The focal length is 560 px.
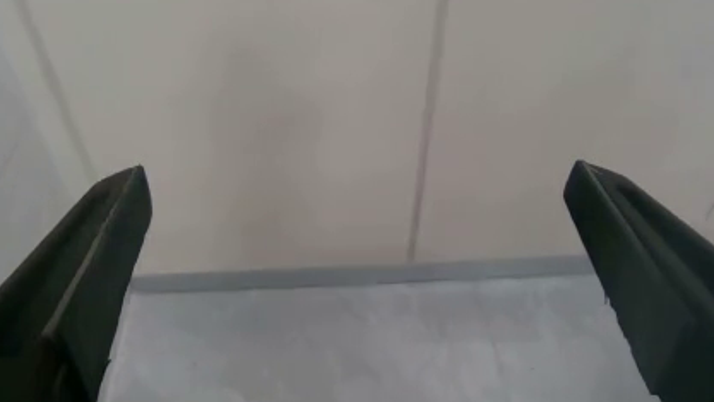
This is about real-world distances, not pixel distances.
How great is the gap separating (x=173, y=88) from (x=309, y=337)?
441mm

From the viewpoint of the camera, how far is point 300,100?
0.604 metres

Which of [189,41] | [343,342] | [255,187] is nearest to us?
[189,41]

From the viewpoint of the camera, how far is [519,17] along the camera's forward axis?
565 millimetres

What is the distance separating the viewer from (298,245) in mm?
764

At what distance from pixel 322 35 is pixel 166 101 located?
0.605ft

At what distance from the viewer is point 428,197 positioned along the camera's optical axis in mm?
726

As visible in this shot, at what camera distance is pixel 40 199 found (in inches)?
24.50

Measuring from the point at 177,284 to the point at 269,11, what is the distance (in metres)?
0.485

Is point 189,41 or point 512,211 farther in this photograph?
point 512,211

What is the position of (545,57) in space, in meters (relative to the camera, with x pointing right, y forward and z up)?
(0.197, 0.601, 0.152)

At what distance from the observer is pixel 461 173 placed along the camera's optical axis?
0.701 metres

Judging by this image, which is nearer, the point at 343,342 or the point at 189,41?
the point at 189,41

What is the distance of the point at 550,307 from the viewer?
0.891m

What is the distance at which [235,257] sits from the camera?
770mm

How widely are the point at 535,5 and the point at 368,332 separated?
0.519 meters

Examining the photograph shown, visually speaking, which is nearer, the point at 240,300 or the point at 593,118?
the point at 593,118

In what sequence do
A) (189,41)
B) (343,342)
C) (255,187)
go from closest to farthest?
(189,41) → (255,187) → (343,342)

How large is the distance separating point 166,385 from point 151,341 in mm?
80

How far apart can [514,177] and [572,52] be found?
0.570 feet

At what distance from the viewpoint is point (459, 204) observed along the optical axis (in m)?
0.739

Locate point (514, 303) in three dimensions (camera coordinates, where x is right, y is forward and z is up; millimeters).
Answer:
(246, 890, -162)

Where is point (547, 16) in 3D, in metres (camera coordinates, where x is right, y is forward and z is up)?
(0.188, 0.568, 0.184)
